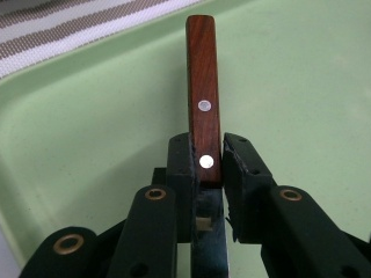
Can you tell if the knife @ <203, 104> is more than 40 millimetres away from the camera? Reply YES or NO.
YES.
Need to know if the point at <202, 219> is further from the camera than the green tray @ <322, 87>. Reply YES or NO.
NO.
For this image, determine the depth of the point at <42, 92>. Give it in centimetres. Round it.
13 centimetres.
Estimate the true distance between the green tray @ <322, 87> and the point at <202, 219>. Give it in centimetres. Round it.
14 centimetres.
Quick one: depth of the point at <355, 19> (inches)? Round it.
9 inches.
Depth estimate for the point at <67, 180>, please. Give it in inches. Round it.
5 inches.
